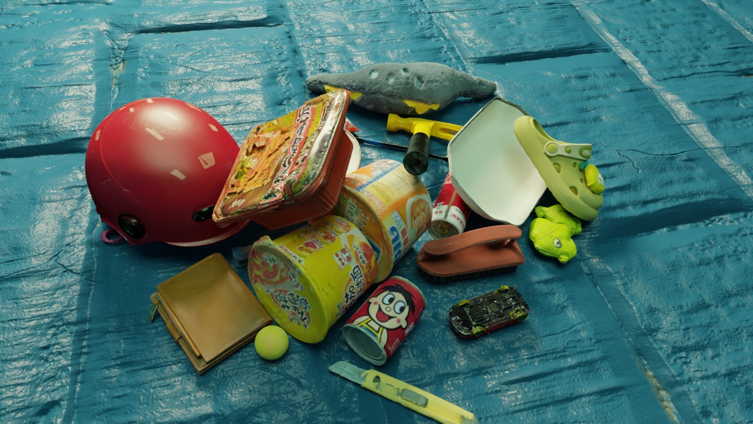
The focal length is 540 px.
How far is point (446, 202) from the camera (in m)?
0.780
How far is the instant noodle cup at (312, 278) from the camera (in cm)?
66.8
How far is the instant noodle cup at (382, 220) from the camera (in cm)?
72.5
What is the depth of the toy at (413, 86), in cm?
96.3
